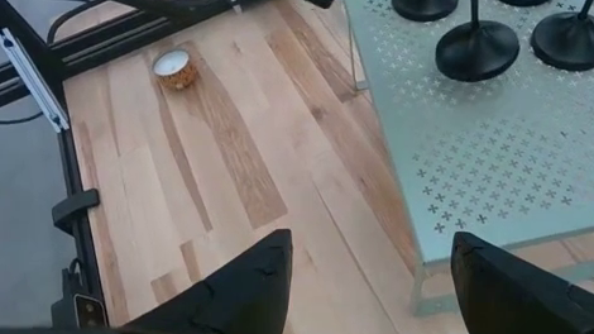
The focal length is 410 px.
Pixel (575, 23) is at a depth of 0.34 metres.
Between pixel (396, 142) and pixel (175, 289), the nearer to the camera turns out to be pixel (396, 142).
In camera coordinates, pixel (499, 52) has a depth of 0.33 metres.
